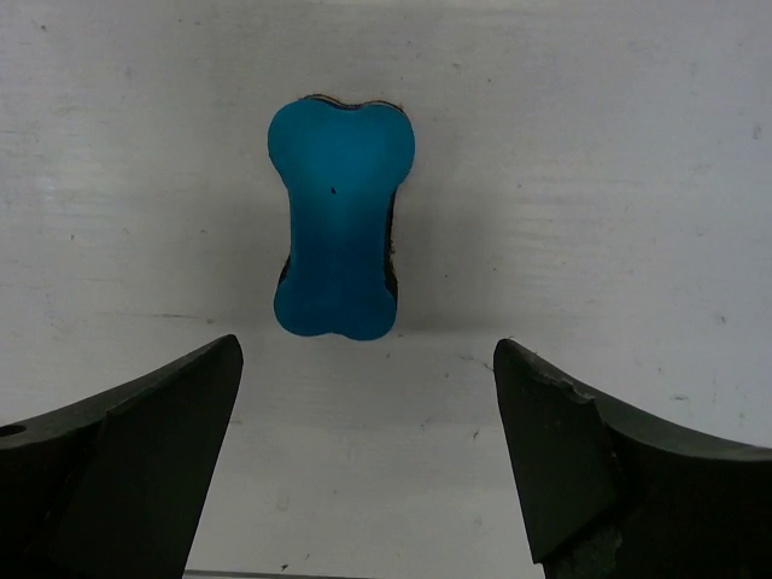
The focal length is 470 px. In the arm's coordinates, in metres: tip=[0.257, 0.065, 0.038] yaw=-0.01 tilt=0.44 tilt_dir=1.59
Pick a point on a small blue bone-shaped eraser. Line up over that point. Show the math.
Small blue bone-shaped eraser: at (341, 157)
Where the gripper would land: (367, 341)
Offset right in the picture: about -0.006 m
Offset up in the picture: about 0.059 m
Picture right, in the arm's axes = (cos(yaw), sin(yaw)) = (cos(-0.01), sin(-0.01)) = (1.000, -0.010)
Picture up, in the arm's axes = (-sin(yaw), cos(yaw)) = (0.010, 1.000)
Move = offset right * picture right + offset up * picture up = -0.006 * (1.000, -0.010) + 0.059 * (0.010, 1.000) = (-0.005, 0.059) m
Goal = tip + move = (0.257, 0.065) + (-0.005, 0.059) = (0.252, 0.124) m
Distance to move = sqrt((-0.005)^2 + 0.059^2) = 0.059 m
Lined up already (within 0.02 m)? 0.059 >= 0.02, so no
